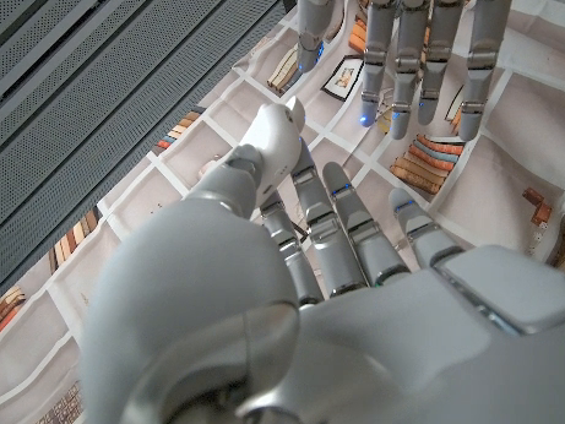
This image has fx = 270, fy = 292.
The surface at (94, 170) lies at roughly 1.44 m from the camera.
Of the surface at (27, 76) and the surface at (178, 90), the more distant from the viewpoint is the surface at (178, 90).
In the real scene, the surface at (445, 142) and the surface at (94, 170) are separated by 1.54 m, point to point.
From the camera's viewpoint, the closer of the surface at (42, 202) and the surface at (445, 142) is the surface at (445, 142).
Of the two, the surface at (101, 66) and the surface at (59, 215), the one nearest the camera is the surface at (101, 66).
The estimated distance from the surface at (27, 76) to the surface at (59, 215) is 0.60 m.
